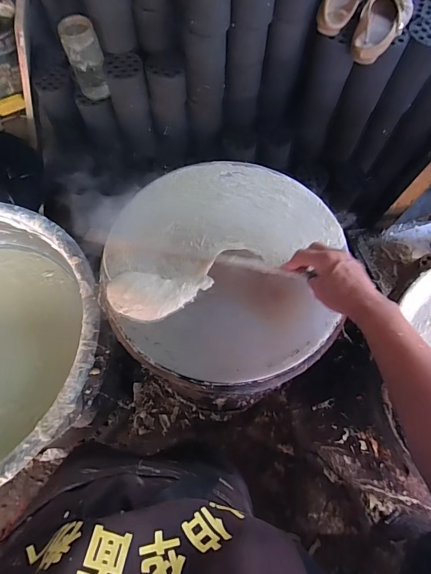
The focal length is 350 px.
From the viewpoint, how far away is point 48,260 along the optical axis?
0.817 m

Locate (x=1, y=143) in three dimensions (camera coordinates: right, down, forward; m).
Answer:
(-0.550, -0.370, 0.899)

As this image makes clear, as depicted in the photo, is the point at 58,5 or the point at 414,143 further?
the point at 58,5

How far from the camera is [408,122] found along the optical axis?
1.002 m

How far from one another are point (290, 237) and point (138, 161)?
0.650 metres

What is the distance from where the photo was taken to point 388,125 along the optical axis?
3.283ft

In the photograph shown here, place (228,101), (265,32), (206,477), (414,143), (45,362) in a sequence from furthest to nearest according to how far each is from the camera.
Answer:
(414,143)
(228,101)
(265,32)
(45,362)
(206,477)

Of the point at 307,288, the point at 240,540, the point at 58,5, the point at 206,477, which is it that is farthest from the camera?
the point at 58,5

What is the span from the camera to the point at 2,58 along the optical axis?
1527mm

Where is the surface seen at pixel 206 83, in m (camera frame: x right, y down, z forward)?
(-0.023, -0.504, 0.866)

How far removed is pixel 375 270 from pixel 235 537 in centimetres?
97.1

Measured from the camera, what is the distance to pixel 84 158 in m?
1.059

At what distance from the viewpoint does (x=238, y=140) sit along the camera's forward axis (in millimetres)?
991

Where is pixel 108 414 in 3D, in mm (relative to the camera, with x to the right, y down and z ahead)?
(-329, 393, 1079)

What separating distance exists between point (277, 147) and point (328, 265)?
75.8 cm

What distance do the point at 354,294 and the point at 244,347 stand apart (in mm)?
165

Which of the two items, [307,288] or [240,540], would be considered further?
[307,288]

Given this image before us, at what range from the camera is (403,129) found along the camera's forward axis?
102.6 cm

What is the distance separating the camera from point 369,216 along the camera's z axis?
1.305 m

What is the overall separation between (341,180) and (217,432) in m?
0.964

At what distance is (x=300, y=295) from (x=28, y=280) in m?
0.632

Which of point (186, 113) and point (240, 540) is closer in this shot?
point (240, 540)

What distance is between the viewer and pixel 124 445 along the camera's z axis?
46.71 inches
